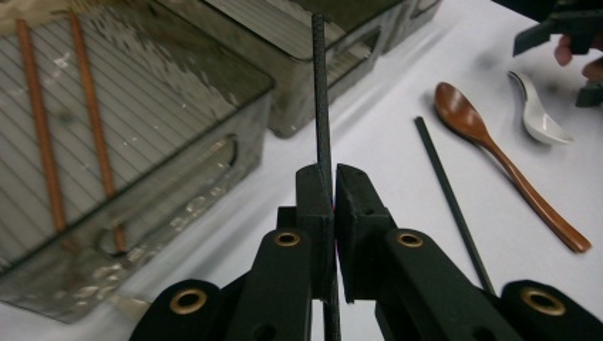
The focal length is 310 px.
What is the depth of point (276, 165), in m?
0.238
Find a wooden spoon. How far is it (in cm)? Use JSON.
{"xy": [457, 112], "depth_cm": 29.2}
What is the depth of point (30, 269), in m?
0.107
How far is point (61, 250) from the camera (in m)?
0.114
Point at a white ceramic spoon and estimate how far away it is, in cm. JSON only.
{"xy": [543, 128], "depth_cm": 30.6}
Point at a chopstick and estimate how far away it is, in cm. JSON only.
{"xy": [468, 239], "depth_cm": 22.8}
